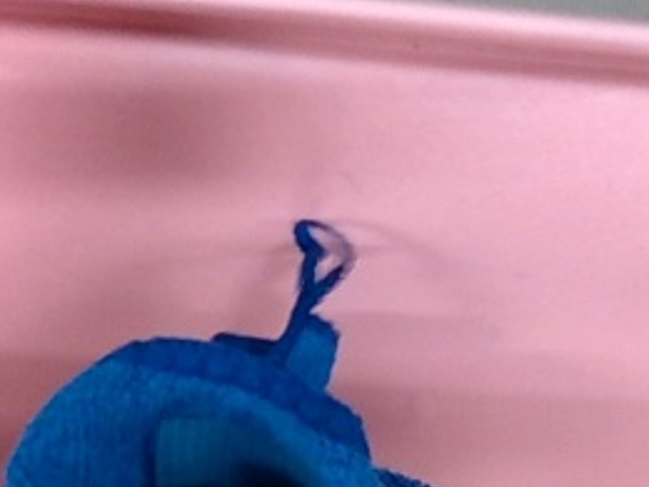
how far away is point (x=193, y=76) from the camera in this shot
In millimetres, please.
283 mm
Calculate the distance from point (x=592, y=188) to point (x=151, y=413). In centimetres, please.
17.1 cm
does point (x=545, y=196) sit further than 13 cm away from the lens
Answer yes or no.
Yes
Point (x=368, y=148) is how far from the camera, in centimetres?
28.6 cm
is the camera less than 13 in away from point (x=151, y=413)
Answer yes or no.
Yes
